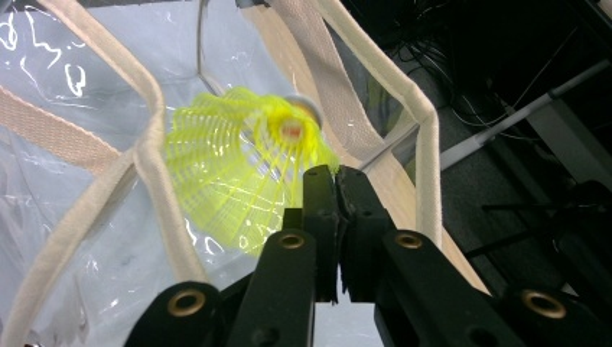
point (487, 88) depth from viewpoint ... 1668 mm.
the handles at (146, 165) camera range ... 96 mm.
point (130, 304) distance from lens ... 232 mm.
